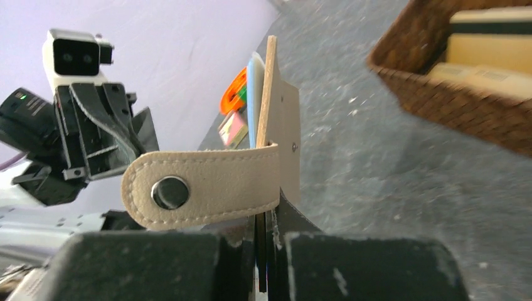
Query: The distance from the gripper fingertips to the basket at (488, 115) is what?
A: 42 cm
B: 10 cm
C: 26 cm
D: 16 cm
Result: D: 16 cm
